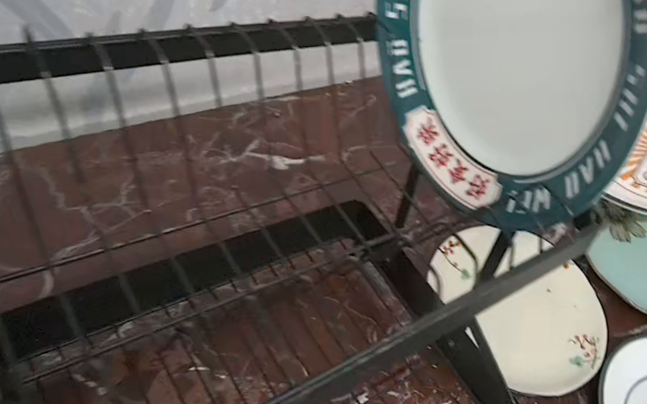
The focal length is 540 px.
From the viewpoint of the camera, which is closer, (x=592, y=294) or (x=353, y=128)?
(x=592, y=294)

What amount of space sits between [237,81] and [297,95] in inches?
2.79

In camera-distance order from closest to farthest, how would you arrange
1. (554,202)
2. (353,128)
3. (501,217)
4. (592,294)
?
(554,202)
(501,217)
(592,294)
(353,128)

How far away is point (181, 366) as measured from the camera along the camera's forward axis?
464 mm

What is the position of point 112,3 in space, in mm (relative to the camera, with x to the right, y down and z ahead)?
(-189, -176, 605)

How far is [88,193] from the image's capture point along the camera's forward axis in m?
0.577

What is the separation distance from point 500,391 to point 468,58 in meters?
0.236

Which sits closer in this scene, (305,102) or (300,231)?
(300,231)

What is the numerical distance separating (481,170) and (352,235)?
9.11 inches

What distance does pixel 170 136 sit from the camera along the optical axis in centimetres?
64.4

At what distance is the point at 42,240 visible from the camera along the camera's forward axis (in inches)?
21.12

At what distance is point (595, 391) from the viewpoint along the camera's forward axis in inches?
18.59

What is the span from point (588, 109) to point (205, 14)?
1.637ft

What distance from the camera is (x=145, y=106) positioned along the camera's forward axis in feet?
2.209

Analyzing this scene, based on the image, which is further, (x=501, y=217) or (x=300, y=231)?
(x=300, y=231)

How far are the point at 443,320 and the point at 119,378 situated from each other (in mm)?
316

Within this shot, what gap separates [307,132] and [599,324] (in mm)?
397

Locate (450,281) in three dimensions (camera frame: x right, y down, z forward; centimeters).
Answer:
(13.1, 7.6, 53.6)

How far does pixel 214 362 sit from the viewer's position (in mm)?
469

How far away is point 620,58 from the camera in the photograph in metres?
0.226

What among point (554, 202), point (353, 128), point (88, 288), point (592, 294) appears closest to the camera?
point (554, 202)

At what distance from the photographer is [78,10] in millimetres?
594

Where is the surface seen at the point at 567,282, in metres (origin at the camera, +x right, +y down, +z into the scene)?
(0.267, 0.083, 0.548)
